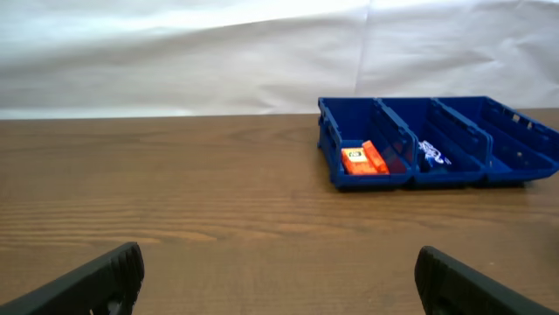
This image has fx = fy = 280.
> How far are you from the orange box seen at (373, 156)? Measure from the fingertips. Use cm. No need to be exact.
~34 cm
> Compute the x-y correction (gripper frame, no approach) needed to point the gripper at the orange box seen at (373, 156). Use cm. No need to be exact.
12 cm right, 10 cm down
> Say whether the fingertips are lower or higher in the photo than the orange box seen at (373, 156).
lower
